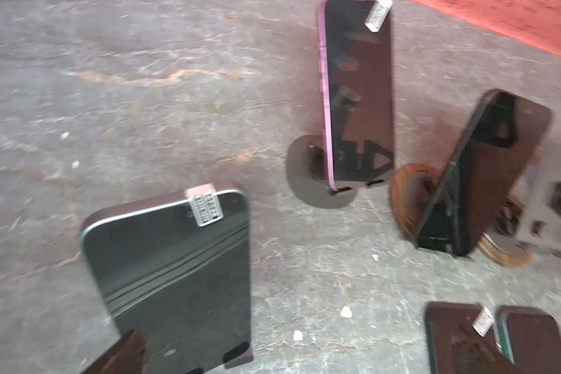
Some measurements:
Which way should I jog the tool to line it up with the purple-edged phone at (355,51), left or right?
right
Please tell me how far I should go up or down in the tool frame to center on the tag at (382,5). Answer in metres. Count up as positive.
0.087
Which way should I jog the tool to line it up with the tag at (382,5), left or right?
right
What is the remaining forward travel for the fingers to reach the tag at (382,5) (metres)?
0.224
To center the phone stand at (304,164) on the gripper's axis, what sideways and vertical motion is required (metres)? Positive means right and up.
[0.009, -0.055]
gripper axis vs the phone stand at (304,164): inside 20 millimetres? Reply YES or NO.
NO
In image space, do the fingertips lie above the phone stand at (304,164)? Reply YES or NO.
NO
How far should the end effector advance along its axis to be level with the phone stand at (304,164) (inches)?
9.2
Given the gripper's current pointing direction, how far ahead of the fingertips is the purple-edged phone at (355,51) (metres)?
0.202
